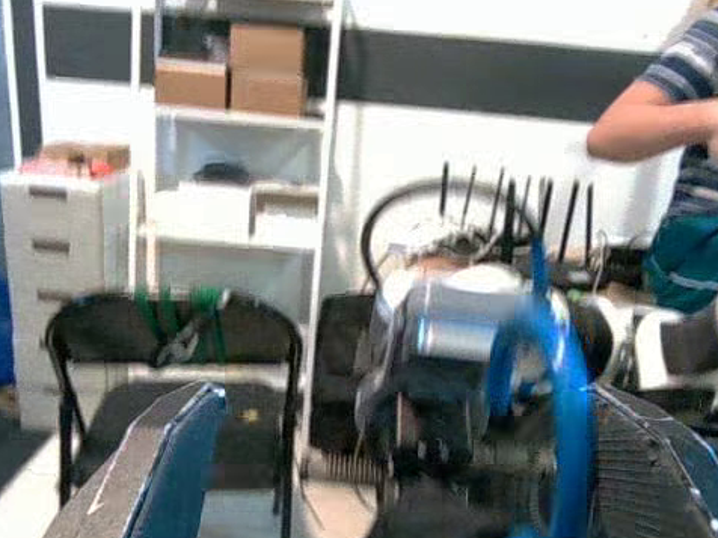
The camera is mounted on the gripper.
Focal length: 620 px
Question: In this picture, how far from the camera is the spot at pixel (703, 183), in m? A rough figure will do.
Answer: Around 1.11 m.

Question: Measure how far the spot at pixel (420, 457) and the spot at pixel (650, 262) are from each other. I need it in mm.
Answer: Around 1042 mm.

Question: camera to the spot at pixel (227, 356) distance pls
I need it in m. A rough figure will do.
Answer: Around 1.06 m.

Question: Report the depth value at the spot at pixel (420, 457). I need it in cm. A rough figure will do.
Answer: Around 26 cm.

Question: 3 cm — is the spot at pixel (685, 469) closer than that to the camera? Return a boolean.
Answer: False

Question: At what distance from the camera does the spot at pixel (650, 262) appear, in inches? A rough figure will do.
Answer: Around 45 in.

